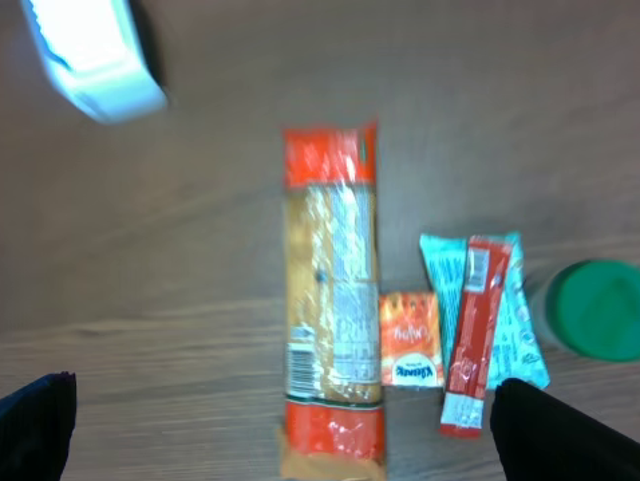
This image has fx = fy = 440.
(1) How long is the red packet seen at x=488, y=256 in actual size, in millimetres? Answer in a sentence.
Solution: The length of the red packet seen at x=488, y=256 is about 156 mm.
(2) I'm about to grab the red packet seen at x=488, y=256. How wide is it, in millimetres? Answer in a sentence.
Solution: In reality, the red packet seen at x=488, y=256 is 26 mm wide.
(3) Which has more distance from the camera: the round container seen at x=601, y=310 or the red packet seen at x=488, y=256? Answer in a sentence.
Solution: Of the red packet seen at x=488, y=256 and the round container seen at x=601, y=310, the one sitting further away is the red packet.
